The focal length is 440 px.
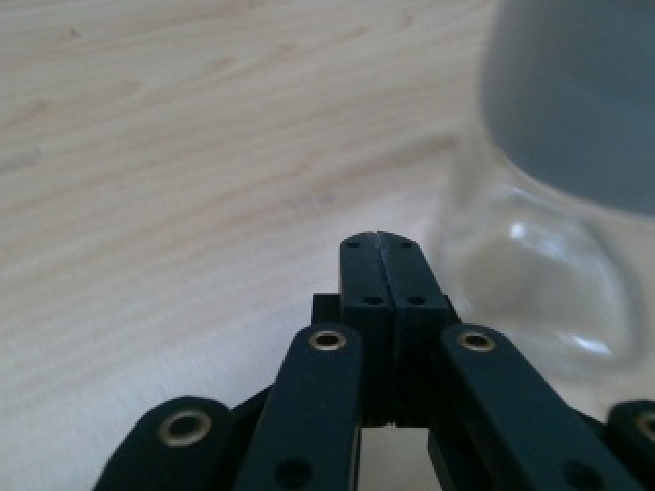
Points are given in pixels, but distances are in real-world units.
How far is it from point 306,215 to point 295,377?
4.27 inches

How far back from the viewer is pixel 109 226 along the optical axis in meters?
0.162

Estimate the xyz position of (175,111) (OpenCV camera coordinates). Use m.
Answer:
(-0.071, -0.062, 0.205)

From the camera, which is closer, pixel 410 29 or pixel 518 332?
pixel 518 332

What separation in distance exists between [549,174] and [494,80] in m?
0.071

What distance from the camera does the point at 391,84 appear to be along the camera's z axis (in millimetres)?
224

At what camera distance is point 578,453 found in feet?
0.157

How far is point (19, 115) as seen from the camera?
20.1 centimetres

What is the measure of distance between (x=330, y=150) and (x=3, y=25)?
8.35 inches

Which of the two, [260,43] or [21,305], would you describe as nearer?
[21,305]

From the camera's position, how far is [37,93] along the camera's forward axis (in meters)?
0.213

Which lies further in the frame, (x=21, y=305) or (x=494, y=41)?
(x=494, y=41)

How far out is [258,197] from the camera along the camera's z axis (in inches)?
6.80

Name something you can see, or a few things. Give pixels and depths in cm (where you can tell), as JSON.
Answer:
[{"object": "jar", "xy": [553, 277], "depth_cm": 15.2}, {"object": "grey collar", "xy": [635, 113]}]

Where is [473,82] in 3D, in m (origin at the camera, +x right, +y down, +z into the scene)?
(0.076, -0.084, 0.228)

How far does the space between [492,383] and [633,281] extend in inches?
4.87

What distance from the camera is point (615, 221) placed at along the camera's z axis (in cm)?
16.8

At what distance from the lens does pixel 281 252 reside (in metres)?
0.156
